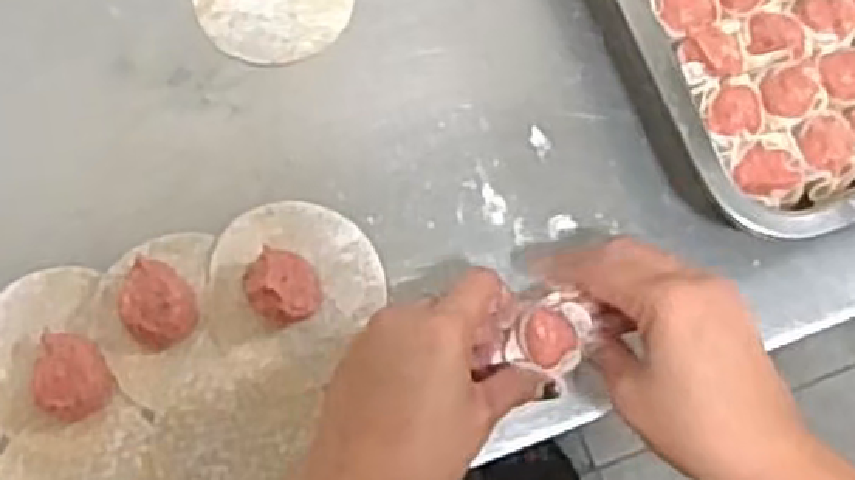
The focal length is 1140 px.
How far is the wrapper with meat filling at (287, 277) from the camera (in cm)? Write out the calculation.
Endpoints: (209, 277), (386, 277)
True size ≈ 8.3 cm
Size in the image = 386 - 209 = 177 px
Depth = focal length × true size / size in the image = 1140 × 8.3 / 177 = 53.5 cm
